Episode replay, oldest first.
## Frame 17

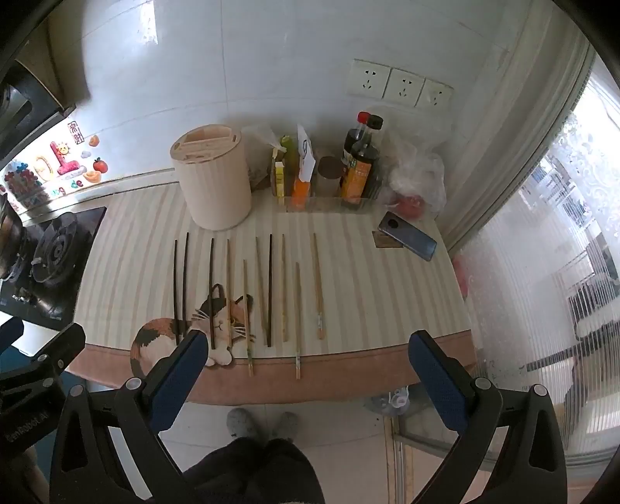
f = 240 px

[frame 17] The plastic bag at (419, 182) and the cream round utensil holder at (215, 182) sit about 46.7 centimeters from each other.
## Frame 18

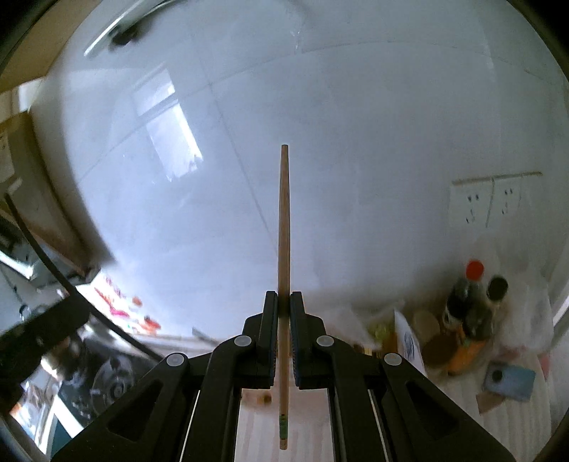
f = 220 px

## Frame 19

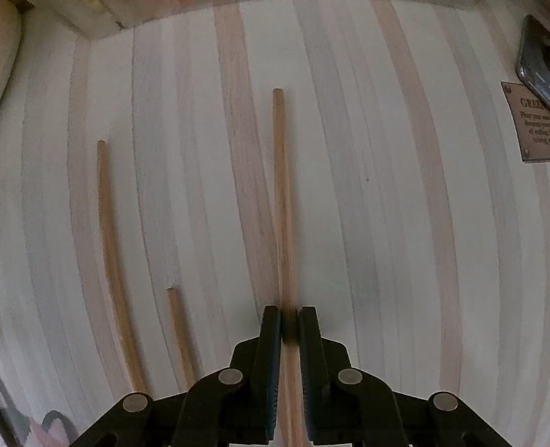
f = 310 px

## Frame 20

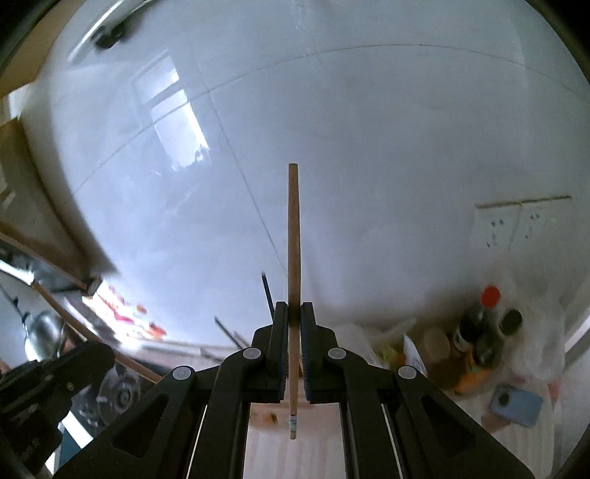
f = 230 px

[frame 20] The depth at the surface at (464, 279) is 31.6 centimeters.
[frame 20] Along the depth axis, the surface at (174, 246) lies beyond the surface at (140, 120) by 12.6 centimeters.
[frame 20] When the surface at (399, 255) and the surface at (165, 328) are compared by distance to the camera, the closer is the surface at (399, 255).
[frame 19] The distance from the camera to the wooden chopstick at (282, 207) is 14.4 centimeters.
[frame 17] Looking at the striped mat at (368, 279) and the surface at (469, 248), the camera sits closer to the striped mat at (368, 279).
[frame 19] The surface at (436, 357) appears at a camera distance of 14.6 centimeters.
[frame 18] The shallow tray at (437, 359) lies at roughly 25.9 centimeters from the camera.
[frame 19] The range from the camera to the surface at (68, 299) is 14.7 centimeters.
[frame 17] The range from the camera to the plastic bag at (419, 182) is 51.8 centimeters.
